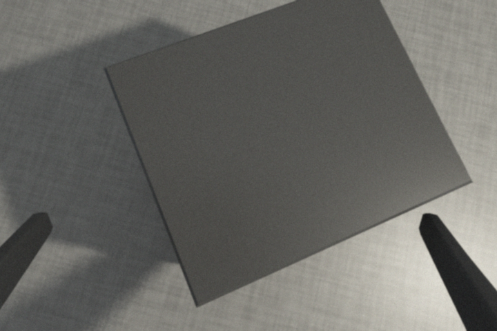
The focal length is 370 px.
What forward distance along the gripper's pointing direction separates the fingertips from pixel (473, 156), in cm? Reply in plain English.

Around 7.7 cm to go.

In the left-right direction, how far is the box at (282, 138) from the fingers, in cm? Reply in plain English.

Estimate: 1.4 cm to the right.

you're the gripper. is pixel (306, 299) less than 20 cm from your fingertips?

yes

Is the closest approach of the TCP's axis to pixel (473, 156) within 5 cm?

no

